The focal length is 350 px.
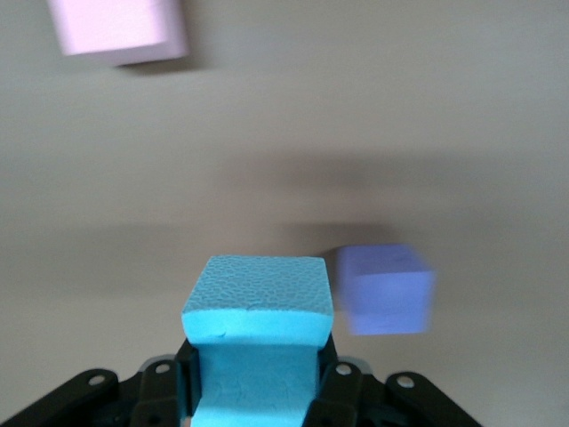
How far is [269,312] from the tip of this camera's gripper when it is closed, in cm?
4.1

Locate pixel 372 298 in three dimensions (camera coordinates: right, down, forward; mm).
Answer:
(72, 70, 287)

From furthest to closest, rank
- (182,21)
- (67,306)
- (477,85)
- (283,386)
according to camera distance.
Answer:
(67,306), (477,85), (182,21), (283,386)

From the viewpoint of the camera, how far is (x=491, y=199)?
32.5cm

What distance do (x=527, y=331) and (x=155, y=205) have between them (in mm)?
414

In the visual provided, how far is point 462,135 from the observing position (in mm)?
305

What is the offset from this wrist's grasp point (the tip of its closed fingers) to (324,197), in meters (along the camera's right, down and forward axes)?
(0.046, -0.075, 0.154)

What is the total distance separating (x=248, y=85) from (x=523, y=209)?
11.16 inches

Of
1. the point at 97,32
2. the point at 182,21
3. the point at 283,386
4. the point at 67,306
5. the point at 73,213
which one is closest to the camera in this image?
the point at 283,386

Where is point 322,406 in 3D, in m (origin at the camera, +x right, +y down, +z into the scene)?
(0.009, 0.050, 0.090)

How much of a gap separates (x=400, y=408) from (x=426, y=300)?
8.28 inches

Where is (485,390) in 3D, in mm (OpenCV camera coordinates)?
(233, 205, 399)

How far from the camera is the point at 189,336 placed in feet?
0.427

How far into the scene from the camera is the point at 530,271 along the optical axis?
0.352 metres

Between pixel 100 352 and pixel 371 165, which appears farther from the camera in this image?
pixel 100 352

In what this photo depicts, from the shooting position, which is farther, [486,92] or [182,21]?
[486,92]

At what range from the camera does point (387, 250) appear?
0.318m

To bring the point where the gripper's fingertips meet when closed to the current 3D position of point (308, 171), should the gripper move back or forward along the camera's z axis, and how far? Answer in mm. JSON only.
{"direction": "forward", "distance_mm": 146}

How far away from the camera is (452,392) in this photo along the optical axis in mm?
398

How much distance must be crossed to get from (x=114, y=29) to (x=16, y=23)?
10.7 cm

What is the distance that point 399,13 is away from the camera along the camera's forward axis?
27.3cm

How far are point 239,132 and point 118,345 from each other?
25.8 cm

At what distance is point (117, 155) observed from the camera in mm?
300

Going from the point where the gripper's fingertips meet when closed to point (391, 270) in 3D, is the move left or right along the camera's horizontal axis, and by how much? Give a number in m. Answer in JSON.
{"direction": "right", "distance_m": 0.097}

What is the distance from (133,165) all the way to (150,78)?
7.5 cm

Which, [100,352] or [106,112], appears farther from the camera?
[100,352]

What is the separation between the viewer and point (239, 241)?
329mm
